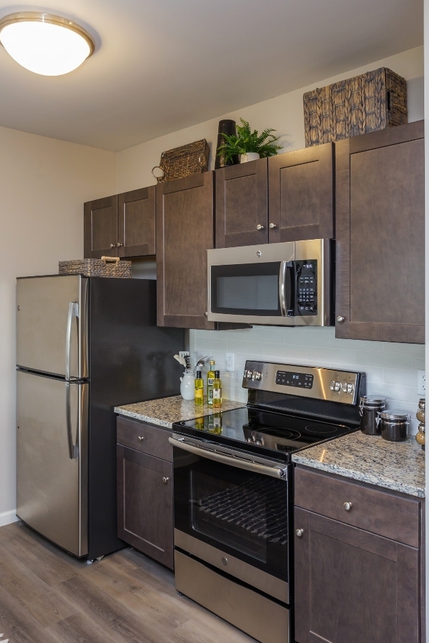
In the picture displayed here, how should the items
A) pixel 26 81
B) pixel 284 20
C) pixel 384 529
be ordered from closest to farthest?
pixel 384 529
pixel 284 20
pixel 26 81

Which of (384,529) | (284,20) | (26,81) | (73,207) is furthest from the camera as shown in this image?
(73,207)

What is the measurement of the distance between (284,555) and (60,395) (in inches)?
61.0

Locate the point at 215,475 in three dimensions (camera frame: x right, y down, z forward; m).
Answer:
(0.00, 0.69, 2.28)

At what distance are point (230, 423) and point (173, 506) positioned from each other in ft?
1.68

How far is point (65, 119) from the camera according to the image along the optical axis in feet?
10.3

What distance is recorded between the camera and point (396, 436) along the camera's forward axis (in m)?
2.11

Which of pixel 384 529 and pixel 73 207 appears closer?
pixel 384 529

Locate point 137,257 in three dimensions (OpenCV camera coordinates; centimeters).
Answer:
(-49, -40, 326)

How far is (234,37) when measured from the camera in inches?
86.3

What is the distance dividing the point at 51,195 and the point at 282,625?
2947mm

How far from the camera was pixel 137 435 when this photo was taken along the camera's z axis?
2.75m

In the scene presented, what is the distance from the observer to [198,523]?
2.38m

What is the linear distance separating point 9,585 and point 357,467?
198 cm

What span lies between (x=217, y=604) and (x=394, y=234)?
1.78 metres

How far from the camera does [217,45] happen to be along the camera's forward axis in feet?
7.40

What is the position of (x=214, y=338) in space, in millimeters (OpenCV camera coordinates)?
(0, 104, 3186)

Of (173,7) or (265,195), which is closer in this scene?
(173,7)

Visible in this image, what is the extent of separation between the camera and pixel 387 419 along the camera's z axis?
2129 millimetres

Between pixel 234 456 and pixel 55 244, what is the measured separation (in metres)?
2.16

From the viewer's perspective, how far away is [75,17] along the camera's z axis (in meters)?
2.03

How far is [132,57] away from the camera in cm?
236

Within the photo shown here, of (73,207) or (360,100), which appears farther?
(73,207)
